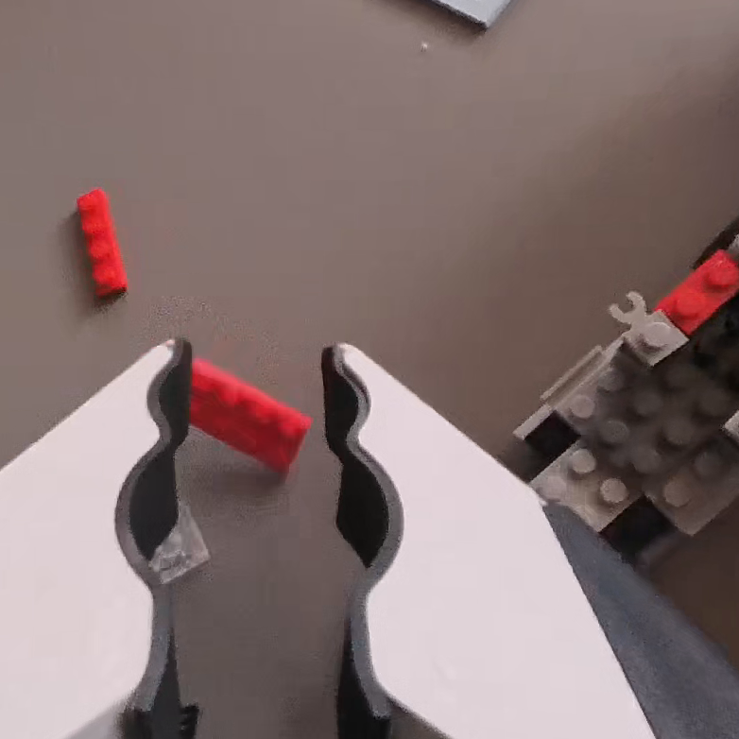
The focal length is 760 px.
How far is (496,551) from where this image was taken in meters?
0.091

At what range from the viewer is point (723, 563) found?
0.552ft

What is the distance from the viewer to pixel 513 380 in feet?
0.611

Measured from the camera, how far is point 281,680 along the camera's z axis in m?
0.173

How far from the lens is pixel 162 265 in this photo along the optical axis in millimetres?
210
